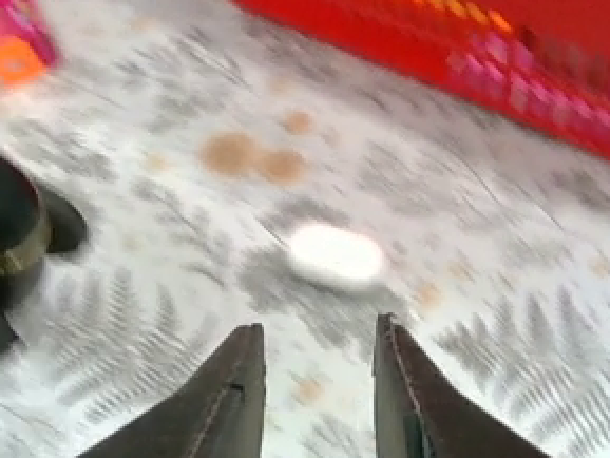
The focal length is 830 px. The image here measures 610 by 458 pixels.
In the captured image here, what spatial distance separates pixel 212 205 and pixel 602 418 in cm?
28.7

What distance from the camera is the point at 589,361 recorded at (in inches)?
19.25

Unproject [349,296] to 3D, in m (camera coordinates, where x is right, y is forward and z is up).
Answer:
(0.029, 0.530, -0.043)

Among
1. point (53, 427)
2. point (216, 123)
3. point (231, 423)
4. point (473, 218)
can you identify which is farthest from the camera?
point (216, 123)

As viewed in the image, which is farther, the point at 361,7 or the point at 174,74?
the point at 174,74

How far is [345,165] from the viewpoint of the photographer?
0.582m

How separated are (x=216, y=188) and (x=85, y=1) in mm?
232

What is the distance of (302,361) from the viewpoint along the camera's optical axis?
51.1 cm

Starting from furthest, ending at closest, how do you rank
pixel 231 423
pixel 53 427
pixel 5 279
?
1. pixel 53 427
2. pixel 5 279
3. pixel 231 423

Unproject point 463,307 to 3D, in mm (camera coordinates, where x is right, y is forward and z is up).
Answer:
(99, 517, -49)

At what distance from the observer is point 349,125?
59.9 centimetres

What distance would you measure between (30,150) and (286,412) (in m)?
0.285

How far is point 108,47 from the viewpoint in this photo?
0.667 metres

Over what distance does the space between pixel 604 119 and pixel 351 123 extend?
17.6 centimetres

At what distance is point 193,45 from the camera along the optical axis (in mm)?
657

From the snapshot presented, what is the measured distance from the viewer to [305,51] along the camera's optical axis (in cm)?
64.0

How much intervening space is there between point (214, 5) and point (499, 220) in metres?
0.299

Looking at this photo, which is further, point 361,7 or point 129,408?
point 361,7

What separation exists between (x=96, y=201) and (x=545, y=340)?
32.0 centimetres

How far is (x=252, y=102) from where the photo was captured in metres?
0.621

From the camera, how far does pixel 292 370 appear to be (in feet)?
1.672

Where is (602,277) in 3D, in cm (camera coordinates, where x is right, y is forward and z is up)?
(18.7, 51.6, -3.1)
